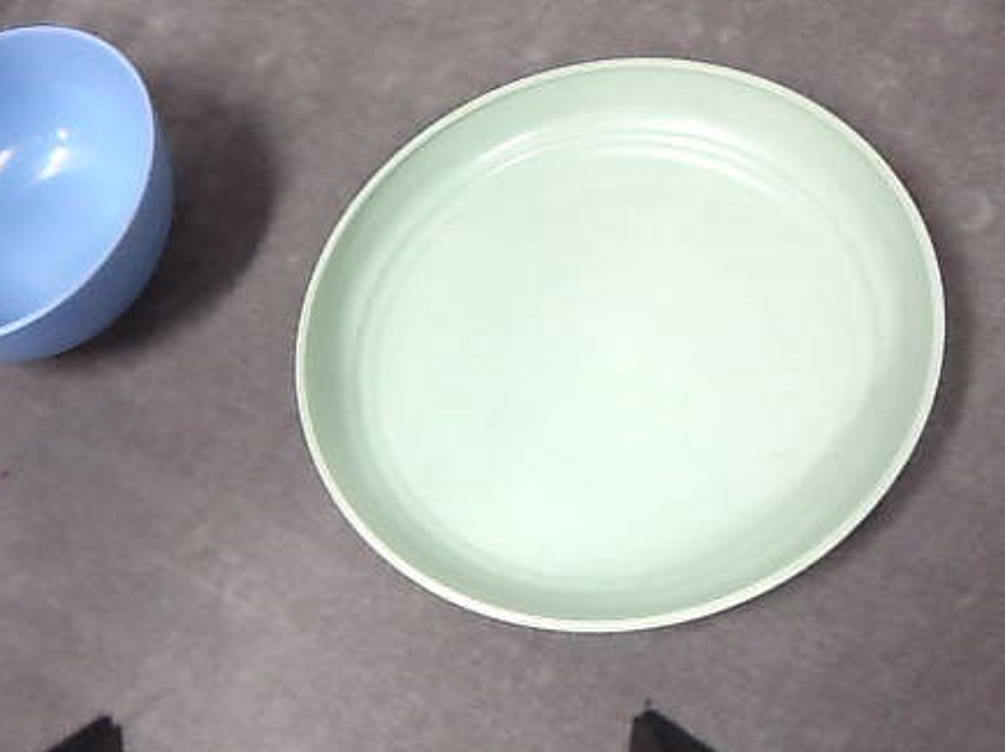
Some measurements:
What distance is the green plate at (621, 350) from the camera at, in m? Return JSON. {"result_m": 0.35}
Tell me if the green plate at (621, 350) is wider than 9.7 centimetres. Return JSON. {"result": true}
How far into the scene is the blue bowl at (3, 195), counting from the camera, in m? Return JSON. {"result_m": 0.43}
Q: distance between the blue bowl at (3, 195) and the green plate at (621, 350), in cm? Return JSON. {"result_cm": 26}
